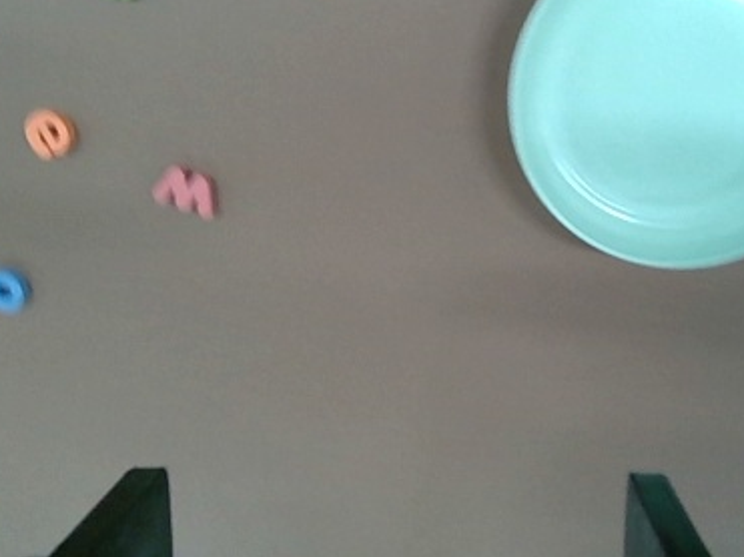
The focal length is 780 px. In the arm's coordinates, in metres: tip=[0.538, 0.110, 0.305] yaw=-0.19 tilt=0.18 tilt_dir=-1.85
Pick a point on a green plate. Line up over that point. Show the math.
Green plate: pixel (696, 85)
Where the gripper would land: (440, 157)
Offset right in the picture ≈ 0.146 m
Offset up in the picture ≈ 0.042 m
Picture right, in the arm's axes = (cos(yaw), sin(yaw)) = (cos(-0.19), sin(-0.19)) = (0.982, -0.189)
Picture up, in the arm's axes = (-sin(yaw), cos(yaw)) = (0.189, 0.982)
Move = offset right × picture right + offset up × picture up = 0.146 × (0.982, -0.189) + 0.042 × (0.189, 0.982) = (0.151, 0.014) m
New position = tip + move = (0.538, 0.110) + (0.151, 0.014) = (0.689, 0.124) m
Length of the move = √(0.151² + 0.014²) = 0.152 m
Lined up before moving (within 0.02 m)? 0.152 ≥ 0.02, so no
